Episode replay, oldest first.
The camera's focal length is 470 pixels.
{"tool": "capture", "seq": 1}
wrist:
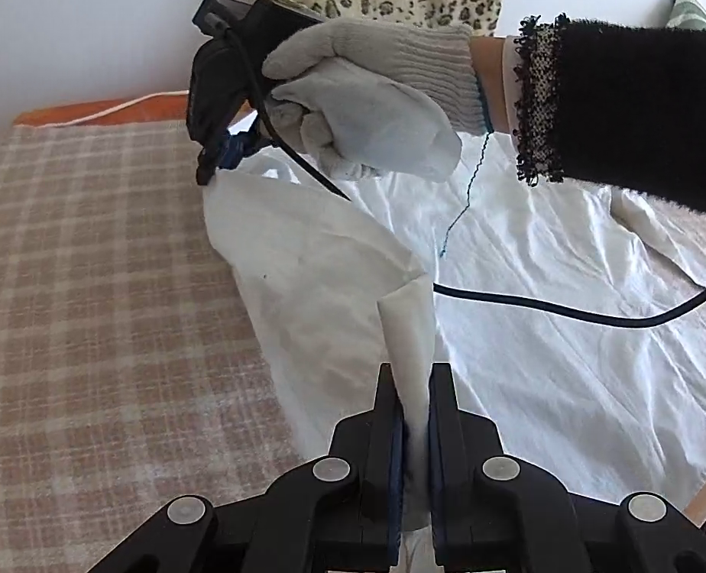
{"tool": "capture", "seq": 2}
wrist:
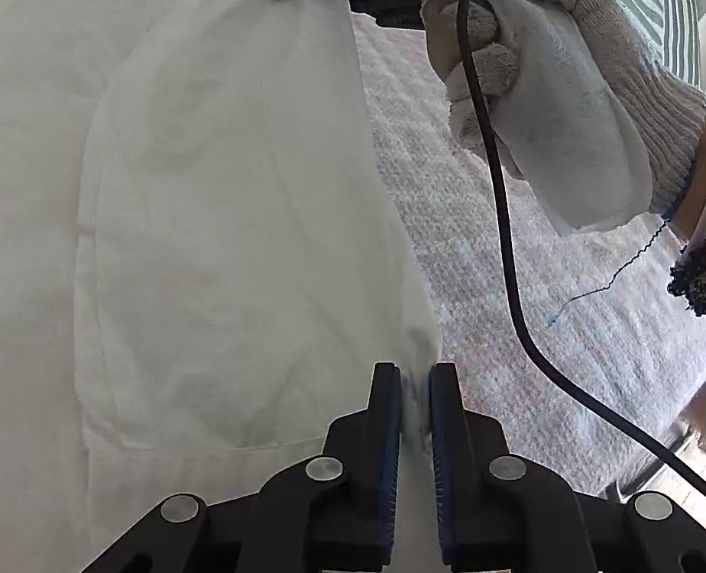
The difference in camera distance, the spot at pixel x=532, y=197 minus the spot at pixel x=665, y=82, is 21.4 centimeters.
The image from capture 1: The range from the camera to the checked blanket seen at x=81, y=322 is 29.2 centimeters.
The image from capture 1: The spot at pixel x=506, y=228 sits 44.8 centimeters from the camera.
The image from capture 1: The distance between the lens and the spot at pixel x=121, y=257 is 34.1 centimeters.
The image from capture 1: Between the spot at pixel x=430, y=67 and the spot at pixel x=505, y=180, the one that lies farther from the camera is the spot at pixel x=505, y=180.
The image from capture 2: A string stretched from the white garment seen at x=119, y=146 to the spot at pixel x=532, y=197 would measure 31.1 centimeters.
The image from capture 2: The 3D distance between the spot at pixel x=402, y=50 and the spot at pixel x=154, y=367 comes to 42.7 centimeters.
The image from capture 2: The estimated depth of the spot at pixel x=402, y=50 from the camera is 44.7 centimeters.
